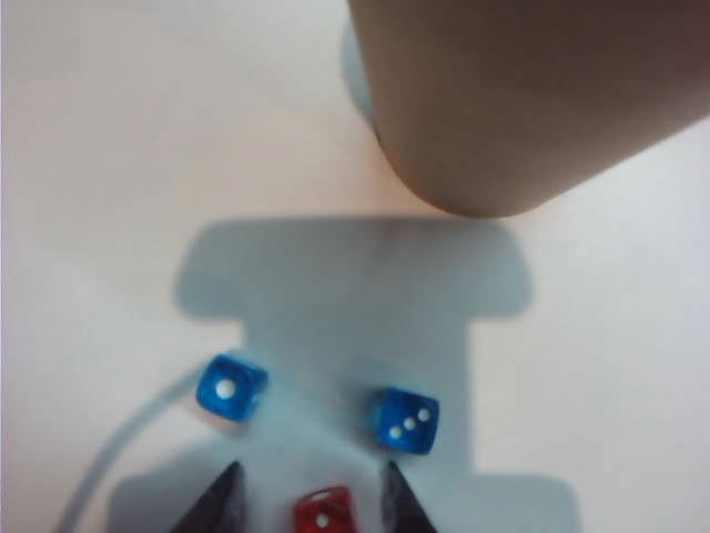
Question: If this photo were flipped vertically, which side would the die at [233, 382] be on, right or left?
Answer: Left

Question: If detections are sorted by top-left-origin y in descending order, which comes first, the red dice at [324, 511] or the die at [233, 382]?
Answer: The red dice

